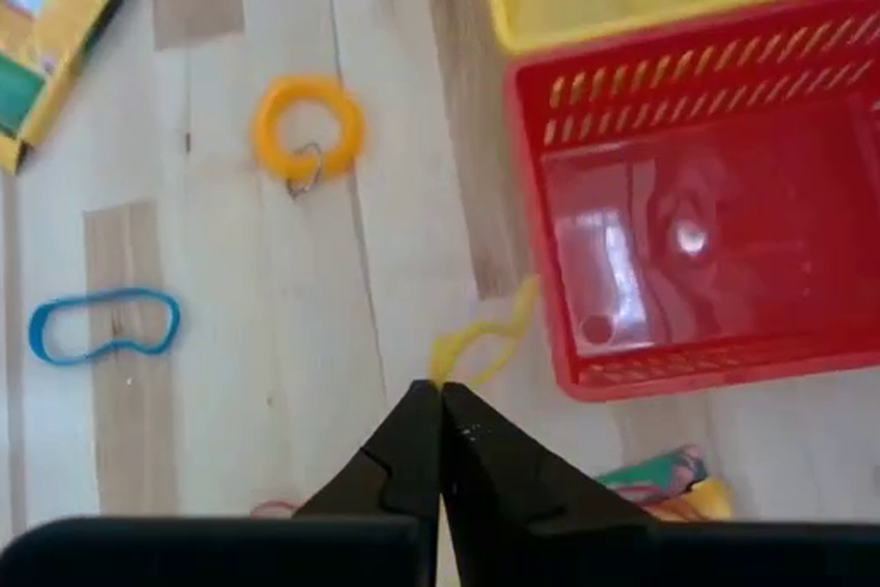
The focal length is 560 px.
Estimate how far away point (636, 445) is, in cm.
21.3
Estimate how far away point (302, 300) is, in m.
0.241
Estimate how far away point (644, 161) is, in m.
0.224
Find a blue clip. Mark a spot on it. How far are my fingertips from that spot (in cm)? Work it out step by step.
Where the fingertips would meet: pixel (441, 404), depth ≈ 10.9 cm
Blue clip: pixel (118, 293), depth ≈ 25.5 cm
Forward = object depth - fingertip depth = 25.5 - 10.9 = 14.6 cm
Right of the fingertips ≈ -13.4 cm
Down from the fingertips ≈ -2.6 cm
Straight-line distance = √(forward² + right² + down²) = √(14.6² + (-13.4)² + (-2.6)²) = 20.0 cm
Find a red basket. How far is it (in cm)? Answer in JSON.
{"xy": [723, 136], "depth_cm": 22.0}
